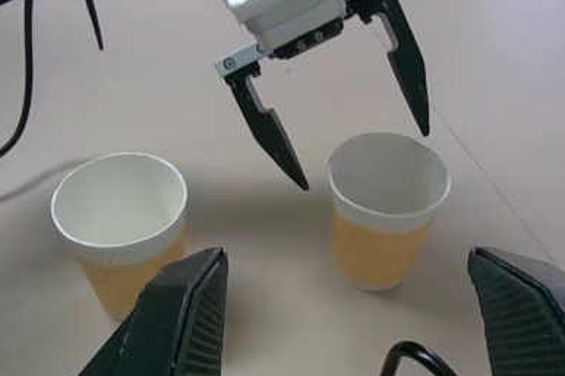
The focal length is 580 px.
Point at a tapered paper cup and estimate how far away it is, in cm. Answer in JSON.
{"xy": [119, 205], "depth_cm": 34.3}
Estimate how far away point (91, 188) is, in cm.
32.9
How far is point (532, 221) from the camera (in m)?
0.440
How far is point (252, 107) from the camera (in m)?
0.312
